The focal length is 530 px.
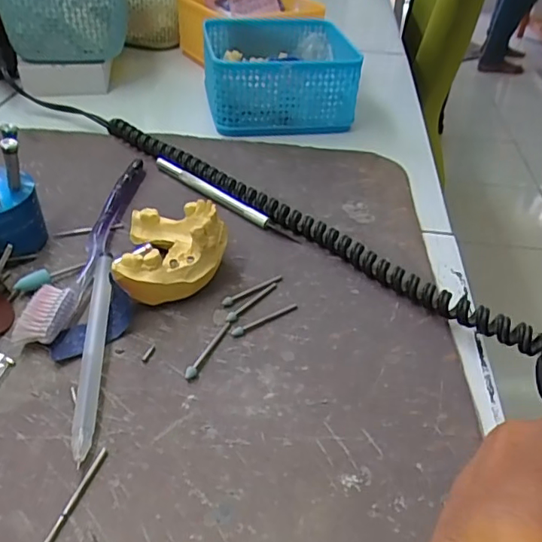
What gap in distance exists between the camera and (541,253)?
1660mm

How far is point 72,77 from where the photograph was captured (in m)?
0.505

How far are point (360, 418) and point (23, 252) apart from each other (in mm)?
214

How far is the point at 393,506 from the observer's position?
0.210 metres

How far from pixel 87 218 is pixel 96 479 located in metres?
0.192

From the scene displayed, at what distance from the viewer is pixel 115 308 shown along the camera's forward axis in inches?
11.01

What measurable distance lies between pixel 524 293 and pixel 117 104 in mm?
1419

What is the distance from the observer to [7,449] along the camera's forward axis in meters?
0.221

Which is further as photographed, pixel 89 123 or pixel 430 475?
pixel 89 123

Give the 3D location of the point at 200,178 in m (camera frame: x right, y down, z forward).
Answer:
(-0.051, -0.067, 0.386)

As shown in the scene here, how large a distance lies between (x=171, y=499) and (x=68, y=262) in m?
0.168

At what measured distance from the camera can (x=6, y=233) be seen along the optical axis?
302 mm

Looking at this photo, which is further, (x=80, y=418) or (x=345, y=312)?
(x=345, y=312)

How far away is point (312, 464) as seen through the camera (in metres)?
0.222

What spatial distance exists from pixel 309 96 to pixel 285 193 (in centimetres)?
11.5

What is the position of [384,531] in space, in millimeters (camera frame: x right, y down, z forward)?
(43, 99, 202)

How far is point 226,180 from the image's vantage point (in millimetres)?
382

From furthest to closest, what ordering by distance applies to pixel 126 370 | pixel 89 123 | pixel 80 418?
pixel 89 123, pixel 126 370, pixel 80 418

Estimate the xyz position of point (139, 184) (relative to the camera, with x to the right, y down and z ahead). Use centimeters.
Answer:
(-9.7, -6.3, 39.2)

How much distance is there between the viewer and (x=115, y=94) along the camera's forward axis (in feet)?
1.752

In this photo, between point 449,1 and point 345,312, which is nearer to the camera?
point 345,312

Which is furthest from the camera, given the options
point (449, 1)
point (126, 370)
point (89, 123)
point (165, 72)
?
point (449, 1)

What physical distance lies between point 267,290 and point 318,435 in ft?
0.318
